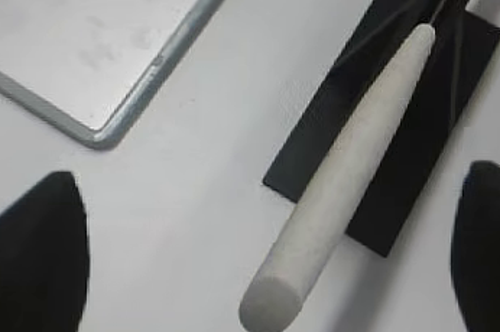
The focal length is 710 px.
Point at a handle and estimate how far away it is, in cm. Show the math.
Location: (351, 176)
Edges: (318, 167), (364, 194)
Size in pixels = √((364 − 318)² + (194 − 167)²) = 53 px
True size ≈ 1.9 cm
Depth = focal length × true size / size in pixels = 710 × 1.9 / 53 = 25.5 cm
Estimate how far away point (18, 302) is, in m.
0.09
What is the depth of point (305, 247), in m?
0.23
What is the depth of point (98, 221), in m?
0.38
